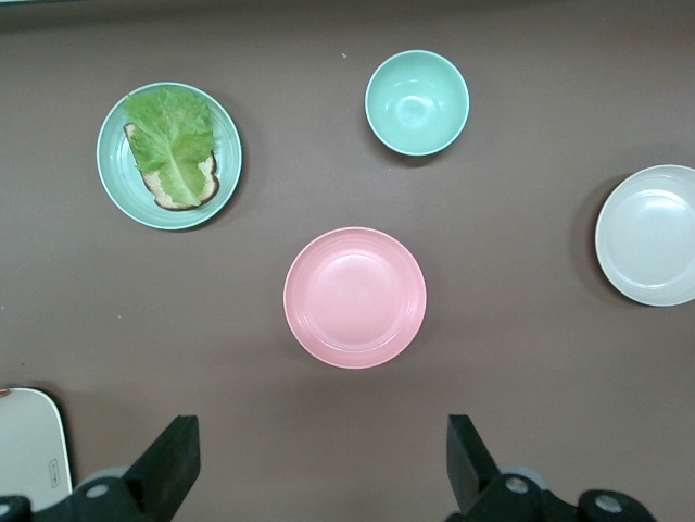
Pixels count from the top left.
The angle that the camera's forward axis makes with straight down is 2°.
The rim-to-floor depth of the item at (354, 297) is 0.016 m.
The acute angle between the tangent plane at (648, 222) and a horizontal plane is 1°.
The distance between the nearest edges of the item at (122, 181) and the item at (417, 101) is 0.177 m.
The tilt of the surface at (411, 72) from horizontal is 35°.
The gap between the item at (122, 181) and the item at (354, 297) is 0.124 m.
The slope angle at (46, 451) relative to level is 5°.
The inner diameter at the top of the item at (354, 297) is 0.180 m.
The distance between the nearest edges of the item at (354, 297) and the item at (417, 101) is 0.109 m.
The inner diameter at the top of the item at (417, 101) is 0.126 m.
